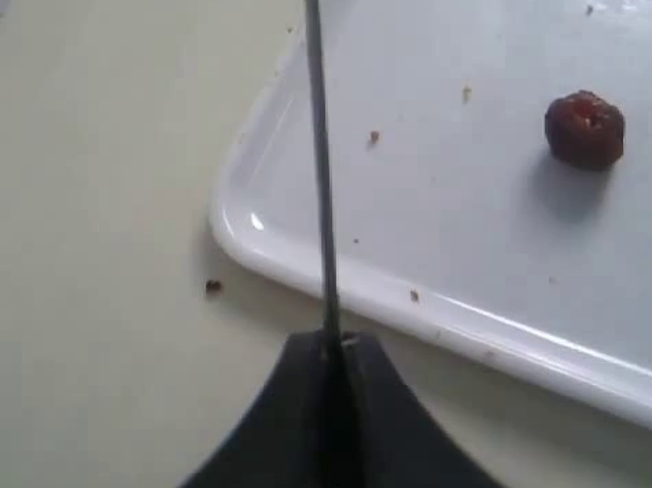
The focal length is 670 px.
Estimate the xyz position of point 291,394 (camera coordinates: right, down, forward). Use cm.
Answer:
(-0.5, 2.0, 9.4)

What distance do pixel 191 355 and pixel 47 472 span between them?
62mm

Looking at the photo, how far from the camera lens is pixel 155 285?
0.258 m

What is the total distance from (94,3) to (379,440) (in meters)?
0.304

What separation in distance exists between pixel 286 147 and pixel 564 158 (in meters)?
0.104

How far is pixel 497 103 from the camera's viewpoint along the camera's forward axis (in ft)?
0.823

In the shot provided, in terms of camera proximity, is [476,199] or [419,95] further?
[419,95]

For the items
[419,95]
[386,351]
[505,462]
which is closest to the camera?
[505,462]

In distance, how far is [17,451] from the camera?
0.247m

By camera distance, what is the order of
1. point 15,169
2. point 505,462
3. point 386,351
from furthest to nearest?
point 15,169
point 386,351
point 505,462

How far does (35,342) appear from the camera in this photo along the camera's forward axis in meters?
0.261

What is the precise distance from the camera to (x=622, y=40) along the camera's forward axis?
0.817 ft

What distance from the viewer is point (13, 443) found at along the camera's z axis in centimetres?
24.8

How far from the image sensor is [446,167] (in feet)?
0.807

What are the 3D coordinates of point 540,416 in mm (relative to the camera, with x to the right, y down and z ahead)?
(65, 52, 211)

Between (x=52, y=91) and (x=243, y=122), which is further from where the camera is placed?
(x=52, y=91)

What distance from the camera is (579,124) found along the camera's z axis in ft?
0.719

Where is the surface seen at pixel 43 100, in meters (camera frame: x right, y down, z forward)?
(-0.129, -0.066, 0.307)

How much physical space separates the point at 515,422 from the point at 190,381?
0.110 metres

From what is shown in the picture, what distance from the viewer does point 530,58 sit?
255mm

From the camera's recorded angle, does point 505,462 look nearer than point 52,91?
Yes

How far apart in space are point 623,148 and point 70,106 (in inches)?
9.05

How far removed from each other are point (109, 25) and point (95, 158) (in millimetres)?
73
